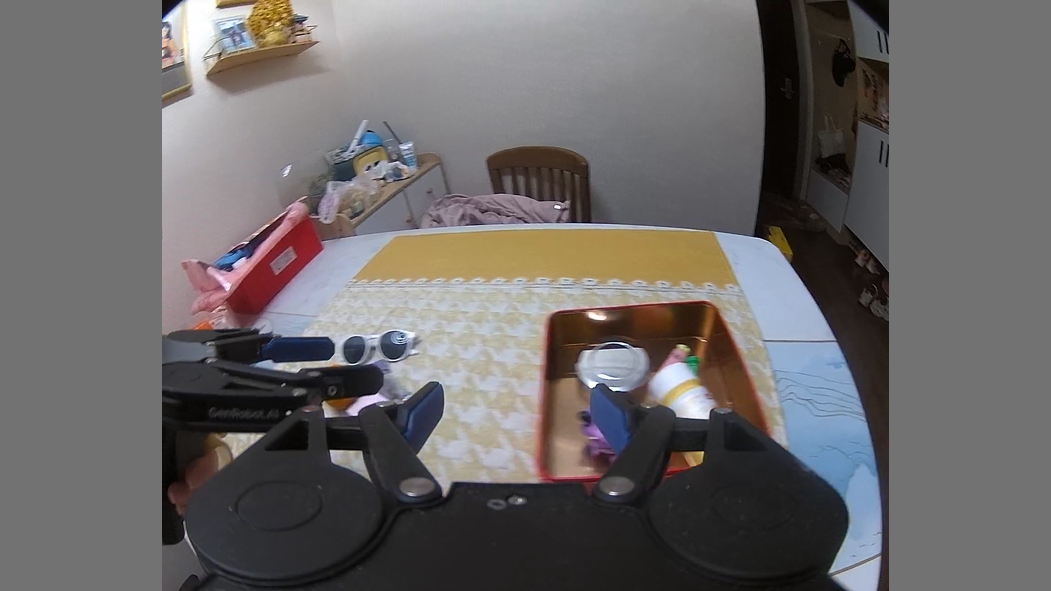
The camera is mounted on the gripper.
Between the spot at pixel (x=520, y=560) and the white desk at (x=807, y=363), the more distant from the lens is the white desk at (x=807, y=363).
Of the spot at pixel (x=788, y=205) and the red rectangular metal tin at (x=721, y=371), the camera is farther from the spot at pixel (x=788, y=205).
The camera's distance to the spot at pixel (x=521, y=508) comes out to 52 mm.
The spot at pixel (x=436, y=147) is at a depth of 1251 mm.
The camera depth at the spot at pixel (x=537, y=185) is 1231 mm.
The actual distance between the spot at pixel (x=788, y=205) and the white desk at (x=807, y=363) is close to 2746 mm.
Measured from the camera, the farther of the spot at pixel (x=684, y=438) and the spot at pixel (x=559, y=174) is the spot at pixel (x=559, y=174).
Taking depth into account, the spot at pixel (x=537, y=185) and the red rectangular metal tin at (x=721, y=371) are 1081 mm apart.
